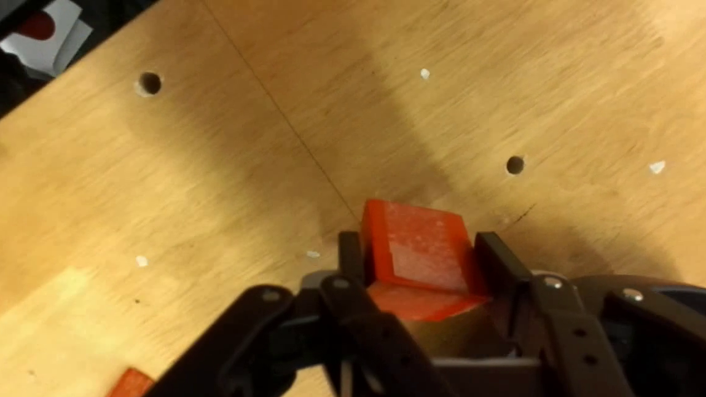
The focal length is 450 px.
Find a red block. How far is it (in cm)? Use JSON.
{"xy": [427, 286], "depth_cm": 15.1}
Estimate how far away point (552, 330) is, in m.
0.097
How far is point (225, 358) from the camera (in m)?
0.093
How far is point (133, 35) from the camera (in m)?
0.192
